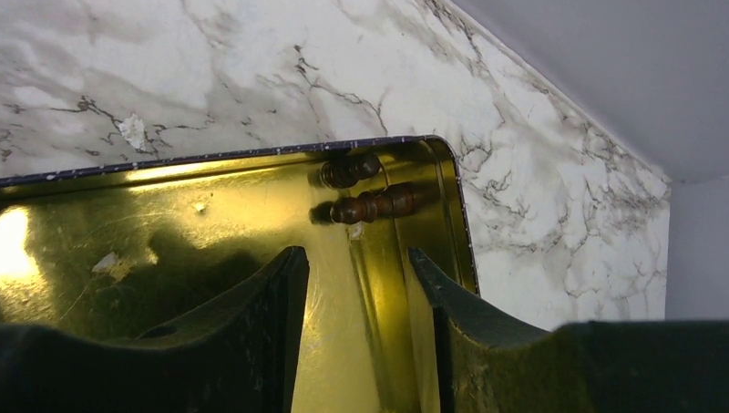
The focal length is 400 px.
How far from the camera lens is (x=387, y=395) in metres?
0.20

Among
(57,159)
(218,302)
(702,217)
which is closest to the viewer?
(218,302)

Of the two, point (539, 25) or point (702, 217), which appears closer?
point (539, 25)

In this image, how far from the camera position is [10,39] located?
13.1 cm

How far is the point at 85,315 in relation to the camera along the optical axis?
13.5 centimetres

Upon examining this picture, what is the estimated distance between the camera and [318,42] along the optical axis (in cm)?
19.7

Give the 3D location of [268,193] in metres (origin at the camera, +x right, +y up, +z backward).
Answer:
(-0.042, 0.006, -0.175)

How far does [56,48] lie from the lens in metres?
0.14

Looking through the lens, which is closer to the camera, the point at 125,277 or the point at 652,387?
the point at 652,387

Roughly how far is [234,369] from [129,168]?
60 millimetres

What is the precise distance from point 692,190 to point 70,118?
586 millimetres

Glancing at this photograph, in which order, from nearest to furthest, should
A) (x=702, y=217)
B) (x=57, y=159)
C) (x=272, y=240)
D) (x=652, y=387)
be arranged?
(x=652, y=387), (x=57, y=159), (x=272, y=240), (x=702, y=217)

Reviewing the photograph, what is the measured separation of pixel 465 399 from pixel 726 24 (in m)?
0.32

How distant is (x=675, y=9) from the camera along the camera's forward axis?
0.24 meters

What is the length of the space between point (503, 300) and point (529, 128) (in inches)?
5.11

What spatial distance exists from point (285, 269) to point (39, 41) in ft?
0.38

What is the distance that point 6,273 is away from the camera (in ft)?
0.41

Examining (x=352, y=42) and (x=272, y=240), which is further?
(x=352, y=42)

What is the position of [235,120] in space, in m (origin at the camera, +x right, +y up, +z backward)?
(-0.056, 0.037, -0.172)

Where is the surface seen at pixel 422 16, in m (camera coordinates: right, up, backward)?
(0.035, 0.115, -0.239)

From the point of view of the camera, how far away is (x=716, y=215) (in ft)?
1.43

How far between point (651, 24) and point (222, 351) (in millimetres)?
318

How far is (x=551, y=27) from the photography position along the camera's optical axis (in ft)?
0.90
